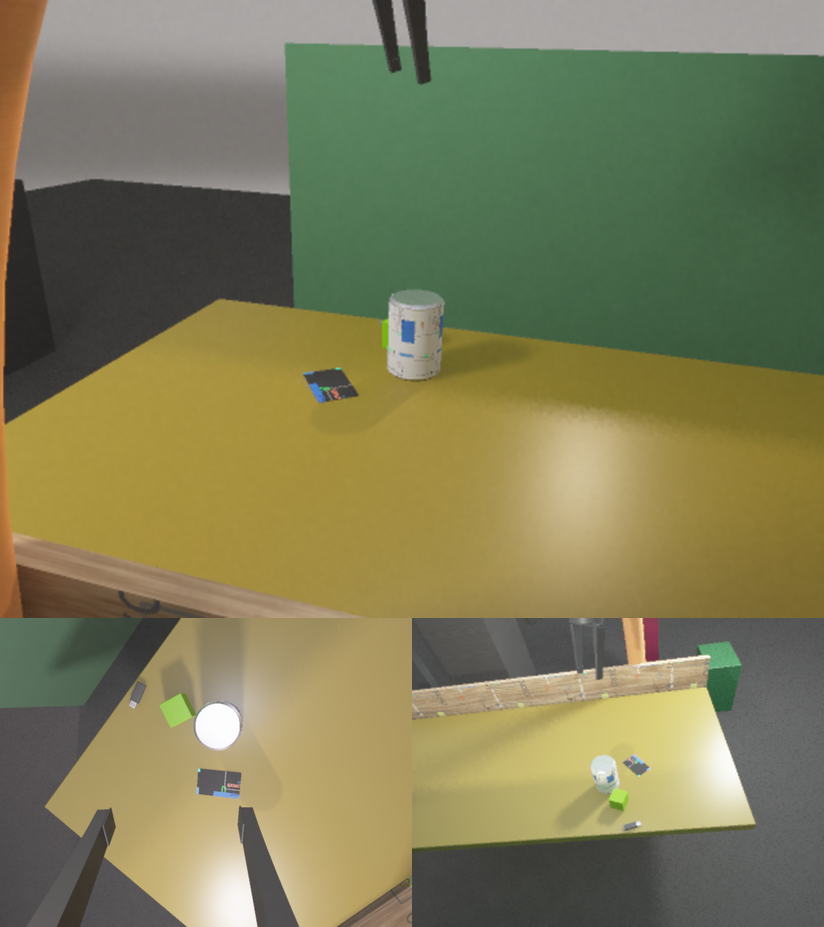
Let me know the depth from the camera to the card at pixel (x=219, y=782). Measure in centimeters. 54.8 cm
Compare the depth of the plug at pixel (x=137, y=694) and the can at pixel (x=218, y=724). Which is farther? the plug
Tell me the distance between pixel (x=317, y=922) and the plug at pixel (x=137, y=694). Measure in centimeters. 60.1 cm
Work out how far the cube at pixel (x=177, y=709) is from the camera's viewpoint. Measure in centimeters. 47.9 cm
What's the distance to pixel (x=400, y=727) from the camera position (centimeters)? 47.9 cm
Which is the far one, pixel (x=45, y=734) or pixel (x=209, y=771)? pixel (x=45, y=734)
